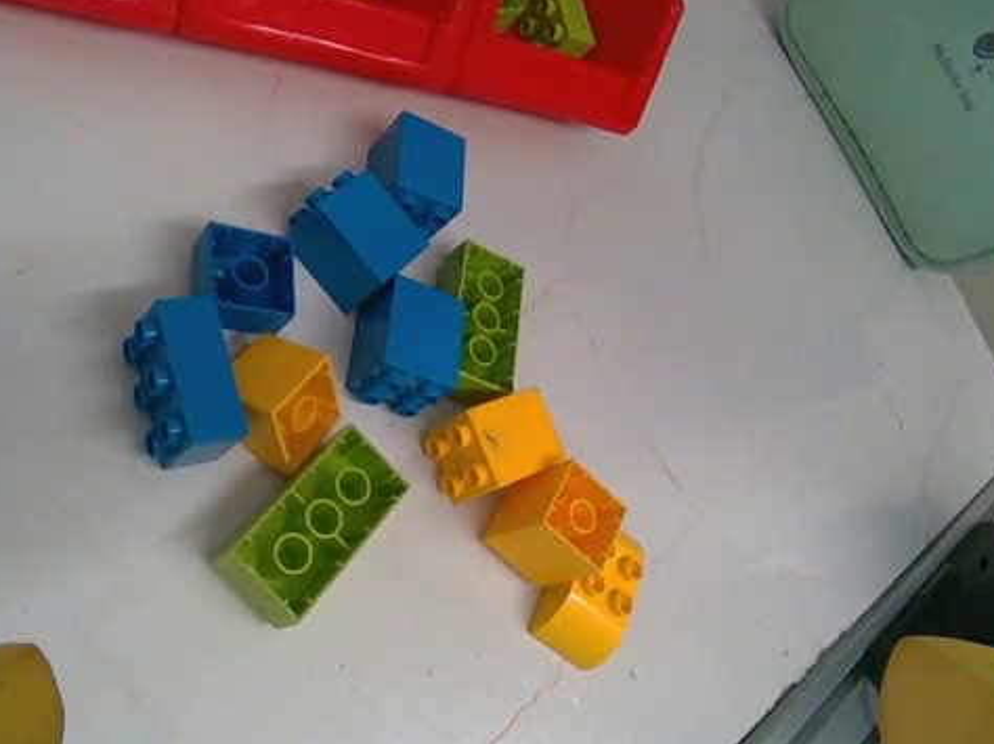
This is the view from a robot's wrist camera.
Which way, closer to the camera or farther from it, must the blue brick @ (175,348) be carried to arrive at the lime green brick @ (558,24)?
Farther
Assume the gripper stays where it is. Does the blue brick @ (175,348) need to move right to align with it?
Yes
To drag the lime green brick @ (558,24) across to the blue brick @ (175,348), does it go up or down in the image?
Down
